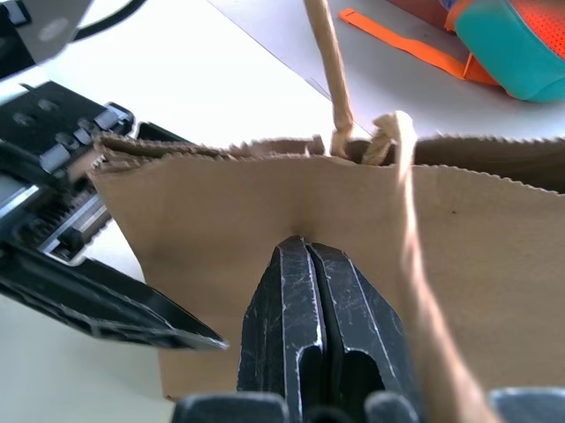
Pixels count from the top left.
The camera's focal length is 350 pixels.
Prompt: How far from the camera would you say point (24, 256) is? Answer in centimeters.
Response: Approximately 11 cm.

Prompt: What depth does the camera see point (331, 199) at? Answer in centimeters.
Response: Approximately 9 cm.

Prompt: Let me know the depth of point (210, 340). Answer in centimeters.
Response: Approximately 12 cm.

